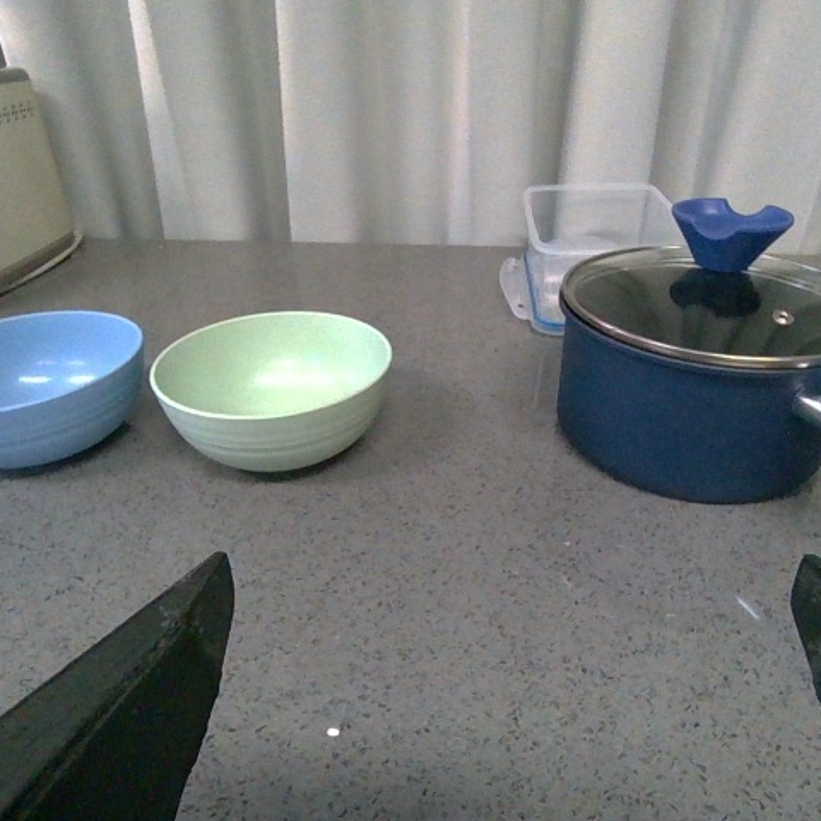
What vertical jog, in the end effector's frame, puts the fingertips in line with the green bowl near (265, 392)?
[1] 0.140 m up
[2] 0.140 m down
2

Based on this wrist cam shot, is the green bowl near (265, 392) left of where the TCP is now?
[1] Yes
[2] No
1

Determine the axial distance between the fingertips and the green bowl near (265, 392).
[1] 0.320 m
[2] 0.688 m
1

